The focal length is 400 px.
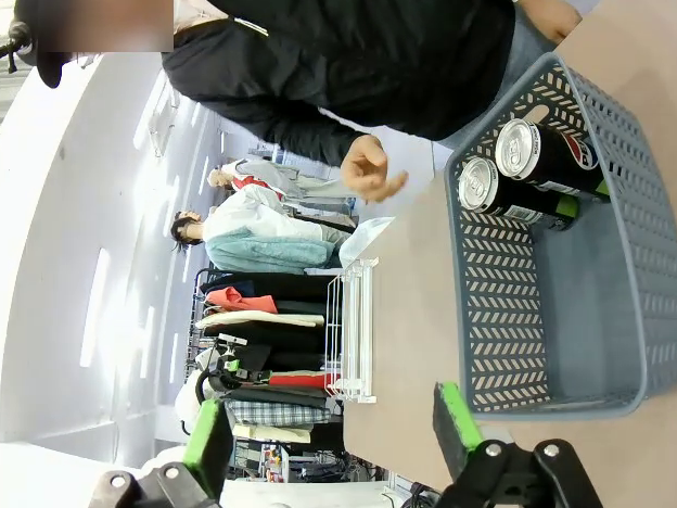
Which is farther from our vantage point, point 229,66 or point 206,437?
point 229,66

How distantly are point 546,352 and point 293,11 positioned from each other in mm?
618

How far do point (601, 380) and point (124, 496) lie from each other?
0.460 meters

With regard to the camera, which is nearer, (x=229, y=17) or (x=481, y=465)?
(x=481, y=465)

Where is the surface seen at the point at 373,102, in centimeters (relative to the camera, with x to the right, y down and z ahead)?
(6.3, -27.0, 67.1)

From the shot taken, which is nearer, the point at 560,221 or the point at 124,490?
the point at 124,490

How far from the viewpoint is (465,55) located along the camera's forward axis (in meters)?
0.598

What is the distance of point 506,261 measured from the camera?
49.1cm

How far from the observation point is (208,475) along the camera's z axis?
100 millimetres

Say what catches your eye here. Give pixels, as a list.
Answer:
- basket (497,322)

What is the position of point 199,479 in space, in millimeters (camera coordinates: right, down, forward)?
(-39, 63, 94)

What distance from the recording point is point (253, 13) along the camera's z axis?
54.6 cm

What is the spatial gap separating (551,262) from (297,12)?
52.4 centimetres

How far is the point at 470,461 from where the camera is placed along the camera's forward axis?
9.2 centimetres

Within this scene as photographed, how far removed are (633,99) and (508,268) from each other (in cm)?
28.0

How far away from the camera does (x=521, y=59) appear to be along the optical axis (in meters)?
0.611

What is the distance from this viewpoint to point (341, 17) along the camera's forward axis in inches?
21.44

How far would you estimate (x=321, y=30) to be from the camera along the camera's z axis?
55.8 centimetres
